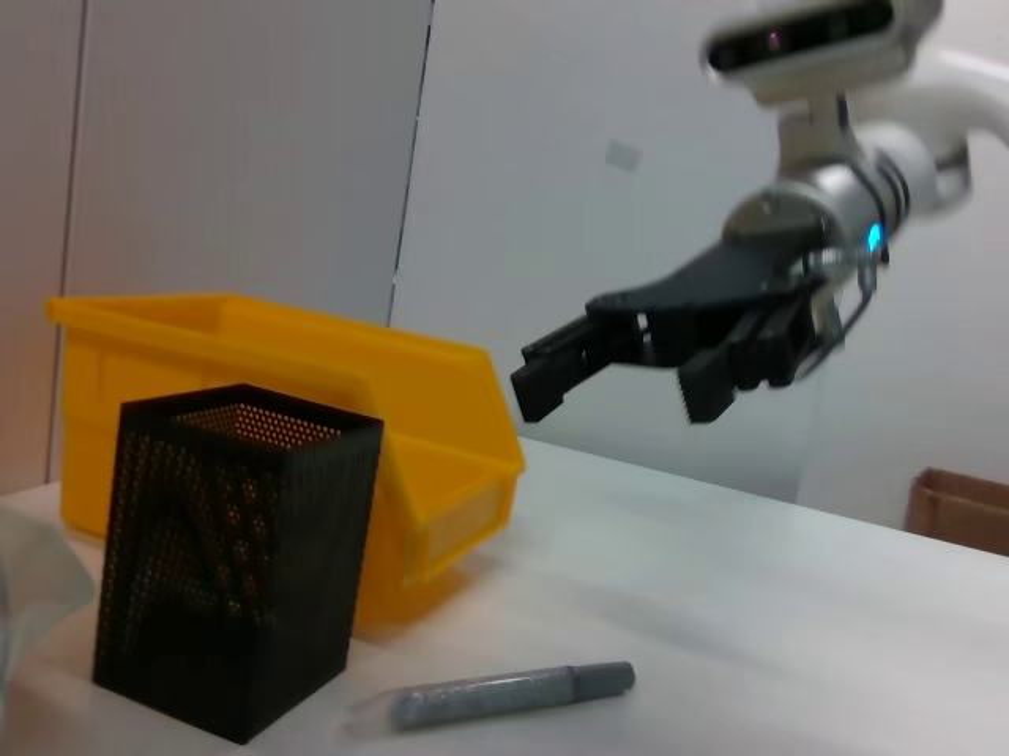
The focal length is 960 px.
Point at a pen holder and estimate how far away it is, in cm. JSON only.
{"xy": [237, 550], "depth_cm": 33.6}
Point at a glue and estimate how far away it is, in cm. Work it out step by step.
Location: (495, 693)
Endpoints: (488, 677), (494, 717)
Apparent span = √((494 - 488)² + (717 - 677)²) = 40 px
Real span ≈ 1.6 cm
Depth = focal length × real span / apparent span = 960 × 1.6 / 40 = 38.4 cm
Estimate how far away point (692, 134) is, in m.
0.843
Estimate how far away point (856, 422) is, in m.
2.671
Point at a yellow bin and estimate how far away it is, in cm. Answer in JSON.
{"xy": [316, 363], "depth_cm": 42.9}
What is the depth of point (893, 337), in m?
2.629
